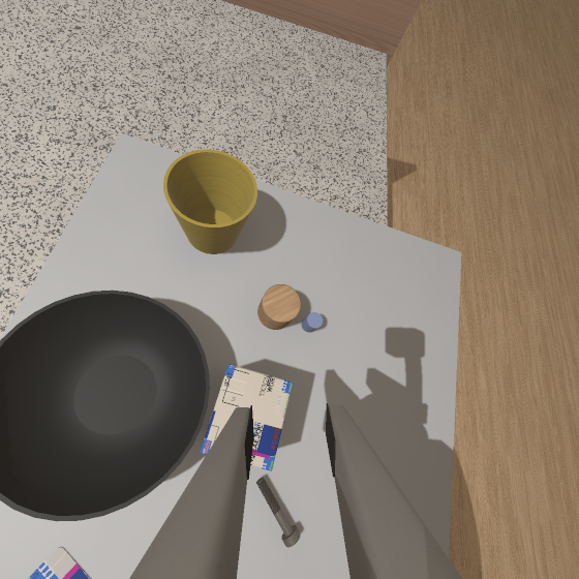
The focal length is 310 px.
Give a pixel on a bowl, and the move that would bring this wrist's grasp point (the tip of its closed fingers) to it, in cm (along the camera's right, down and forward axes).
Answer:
(96,403), offset (-16.6, 4.2, 13.5)

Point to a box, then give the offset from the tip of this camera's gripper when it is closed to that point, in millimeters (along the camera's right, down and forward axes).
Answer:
(265, 410), offset (-18, 34, 99)

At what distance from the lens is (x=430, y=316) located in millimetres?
374

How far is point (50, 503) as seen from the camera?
0.214 metres

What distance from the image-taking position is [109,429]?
26.5 centimetres

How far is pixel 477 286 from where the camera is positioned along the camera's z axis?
1.169m

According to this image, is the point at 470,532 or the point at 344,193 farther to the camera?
the point at 470,532

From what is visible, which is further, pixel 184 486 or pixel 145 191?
pixel 145 191

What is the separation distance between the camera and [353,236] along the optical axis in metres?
0.387

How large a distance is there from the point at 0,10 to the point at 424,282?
24.06 inches

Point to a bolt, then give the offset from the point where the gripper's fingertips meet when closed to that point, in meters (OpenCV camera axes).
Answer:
[279,515], offset (-0.008, 0.136, 0.132)

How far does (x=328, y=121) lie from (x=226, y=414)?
15.79 inches

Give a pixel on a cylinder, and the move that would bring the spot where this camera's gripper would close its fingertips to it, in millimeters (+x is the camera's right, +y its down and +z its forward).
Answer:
(278,306), offset (-10, -40, 162)

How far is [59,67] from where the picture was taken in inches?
14.63

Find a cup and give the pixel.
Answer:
(210, 197)

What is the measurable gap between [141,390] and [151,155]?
25.8 centimetres

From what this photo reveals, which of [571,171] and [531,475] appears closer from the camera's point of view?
[531,475]

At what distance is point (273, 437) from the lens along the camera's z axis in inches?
9.00

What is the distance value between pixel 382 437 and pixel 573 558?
1161 millimetres

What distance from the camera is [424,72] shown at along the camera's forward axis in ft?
4.946

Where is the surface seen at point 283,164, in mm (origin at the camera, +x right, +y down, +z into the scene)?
(-7, -158, 399)

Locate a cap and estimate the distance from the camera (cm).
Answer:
(311,322), 31.6 cm

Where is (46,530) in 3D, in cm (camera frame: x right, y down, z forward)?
(-18.6, 18.4, 24.0)
